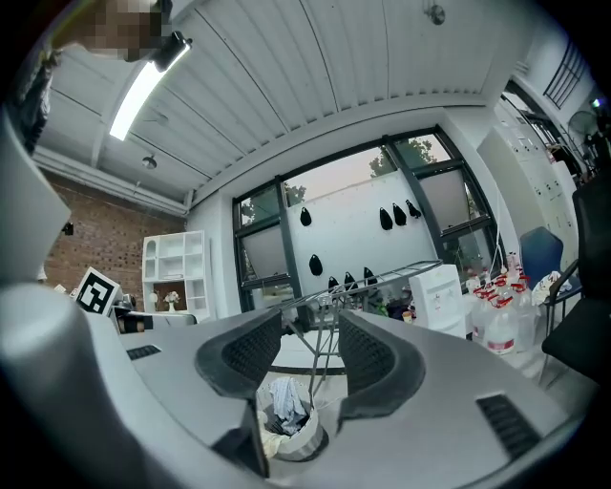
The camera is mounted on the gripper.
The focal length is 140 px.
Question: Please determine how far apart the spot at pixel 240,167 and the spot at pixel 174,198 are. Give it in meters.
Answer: Roughly 1.595 meters.

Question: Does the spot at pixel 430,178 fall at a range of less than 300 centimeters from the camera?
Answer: Yes.

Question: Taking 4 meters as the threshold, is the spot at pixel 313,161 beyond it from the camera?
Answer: No.

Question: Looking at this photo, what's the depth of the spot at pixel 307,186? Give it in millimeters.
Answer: 1967 millimeters from the camera.

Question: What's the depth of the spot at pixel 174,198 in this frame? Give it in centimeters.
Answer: Looks like 216.6 centimeters.

